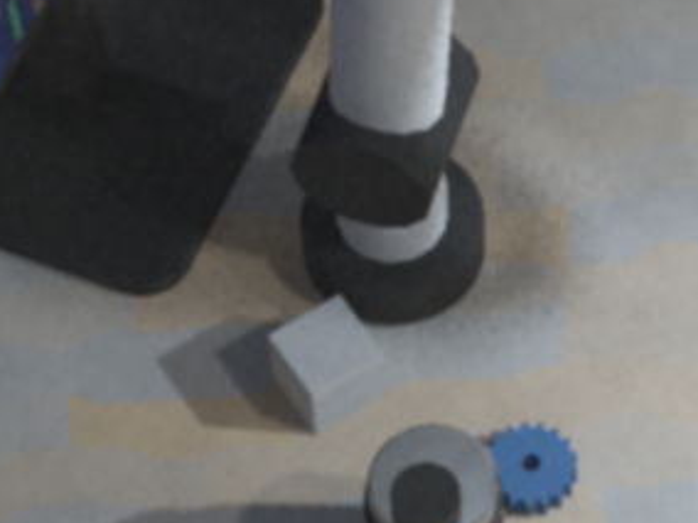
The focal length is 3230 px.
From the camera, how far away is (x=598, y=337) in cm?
165.0

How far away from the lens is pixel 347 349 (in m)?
1.605

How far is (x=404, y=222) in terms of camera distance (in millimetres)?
1572

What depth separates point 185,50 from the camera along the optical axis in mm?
1738

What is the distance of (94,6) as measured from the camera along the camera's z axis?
66.20 inches

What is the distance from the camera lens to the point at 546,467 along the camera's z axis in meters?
1.598

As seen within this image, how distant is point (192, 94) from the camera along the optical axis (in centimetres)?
172.4
